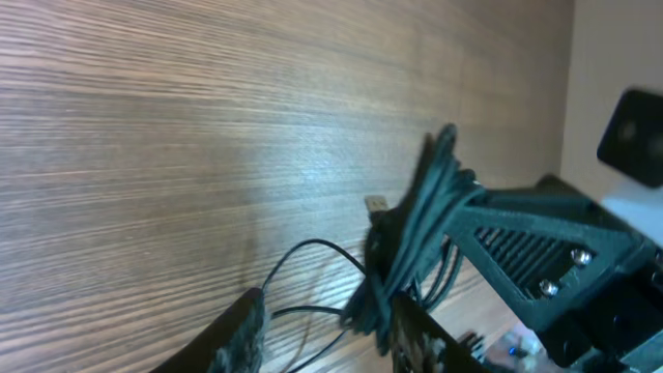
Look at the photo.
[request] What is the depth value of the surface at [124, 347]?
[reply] approximately 218 millimetres
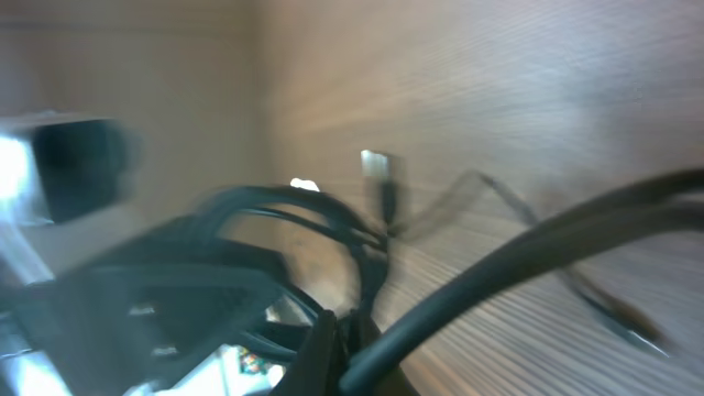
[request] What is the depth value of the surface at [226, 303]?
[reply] approximately 146 millimetres
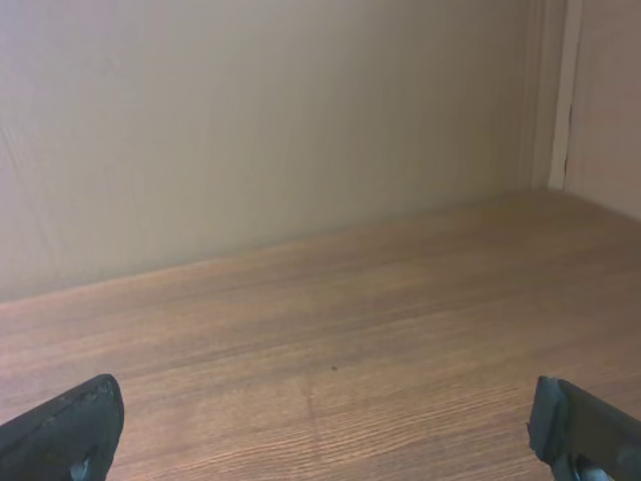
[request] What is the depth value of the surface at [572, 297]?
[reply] approximately 426 millimetres
